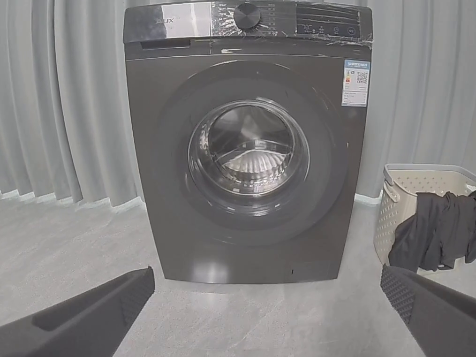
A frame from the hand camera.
Sliding the basket at [395, 200] over to the machine at [248, 97] would move it in the image in this vertical direction: up.
If the machine at [248, 97] were picked up and set down at the basket at [395, 200], it would have traveled across the image to the right.
